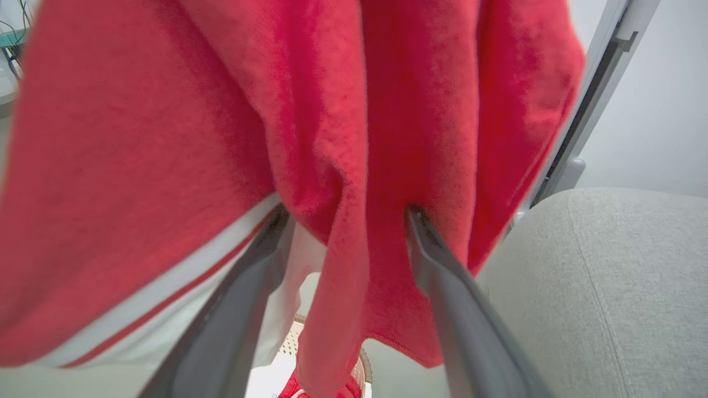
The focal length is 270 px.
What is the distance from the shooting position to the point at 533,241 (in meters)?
0.364

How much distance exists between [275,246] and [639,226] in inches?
16.04

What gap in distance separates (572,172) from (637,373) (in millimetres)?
534

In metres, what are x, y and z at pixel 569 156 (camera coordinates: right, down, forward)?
(0.490, -0.093, 0.586)

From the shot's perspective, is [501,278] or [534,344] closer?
[534,344]

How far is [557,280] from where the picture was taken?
0.294 m

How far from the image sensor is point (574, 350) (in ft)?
0.778

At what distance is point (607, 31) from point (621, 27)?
24mm

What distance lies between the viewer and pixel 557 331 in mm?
263

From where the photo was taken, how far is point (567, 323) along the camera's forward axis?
25.7 cm

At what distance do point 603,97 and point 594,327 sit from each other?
1.590 feet

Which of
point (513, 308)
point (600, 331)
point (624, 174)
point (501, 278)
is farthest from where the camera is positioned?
point (624, 174)

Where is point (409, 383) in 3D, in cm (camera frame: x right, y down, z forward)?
(10.6, 33.9, 48.1)

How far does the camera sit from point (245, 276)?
7.0cm

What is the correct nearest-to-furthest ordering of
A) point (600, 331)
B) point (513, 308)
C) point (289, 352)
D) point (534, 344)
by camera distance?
point (600, 331) < point (534, 344) < point (513, 308) < point (289, 352)

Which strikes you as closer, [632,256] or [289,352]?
[632,256]

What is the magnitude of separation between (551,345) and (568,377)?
0.117 feet

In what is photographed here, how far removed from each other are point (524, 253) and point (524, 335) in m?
0.112

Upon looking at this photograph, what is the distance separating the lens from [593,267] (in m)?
0.272

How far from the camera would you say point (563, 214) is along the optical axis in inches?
13.67

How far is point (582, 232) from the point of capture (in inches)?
12.16

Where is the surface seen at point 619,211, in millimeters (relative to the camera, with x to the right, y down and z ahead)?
(327, 17, 312)
